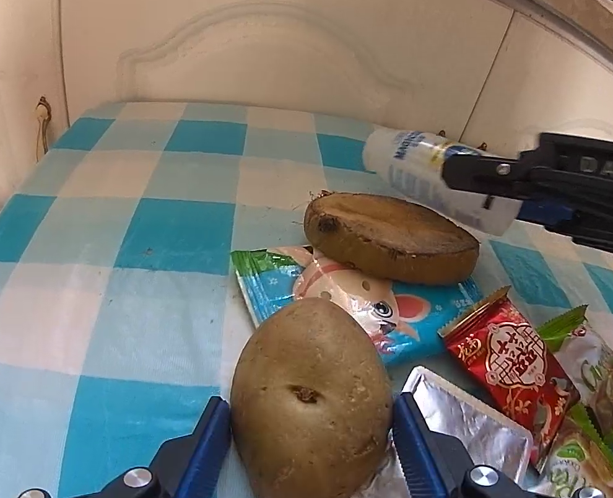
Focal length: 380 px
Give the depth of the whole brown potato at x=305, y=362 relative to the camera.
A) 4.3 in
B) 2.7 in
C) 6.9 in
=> A
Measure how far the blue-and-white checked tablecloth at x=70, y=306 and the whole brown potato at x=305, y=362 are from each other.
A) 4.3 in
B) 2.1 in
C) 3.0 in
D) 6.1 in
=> A
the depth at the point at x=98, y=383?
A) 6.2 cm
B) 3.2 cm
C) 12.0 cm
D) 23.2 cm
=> C
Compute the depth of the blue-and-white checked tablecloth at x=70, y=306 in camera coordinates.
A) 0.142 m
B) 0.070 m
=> A
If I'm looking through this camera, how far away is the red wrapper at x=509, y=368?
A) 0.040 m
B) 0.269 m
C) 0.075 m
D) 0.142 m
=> D
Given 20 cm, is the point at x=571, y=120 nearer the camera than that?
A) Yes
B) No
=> B
